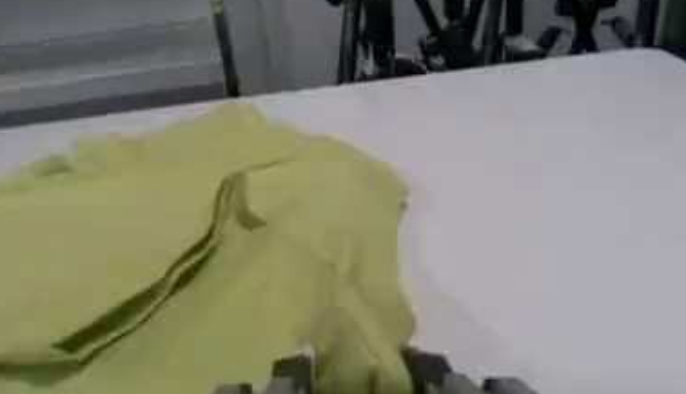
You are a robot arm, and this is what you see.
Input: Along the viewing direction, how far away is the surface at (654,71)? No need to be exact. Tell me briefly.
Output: Estimated at 17 inches.
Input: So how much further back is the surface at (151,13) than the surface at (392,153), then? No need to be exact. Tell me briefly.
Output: Around 37 inches, I think.
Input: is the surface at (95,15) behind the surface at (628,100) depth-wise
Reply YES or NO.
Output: YES
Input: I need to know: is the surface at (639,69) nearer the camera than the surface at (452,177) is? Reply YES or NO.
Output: NO
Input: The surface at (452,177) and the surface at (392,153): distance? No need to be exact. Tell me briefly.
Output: About 2 inches.
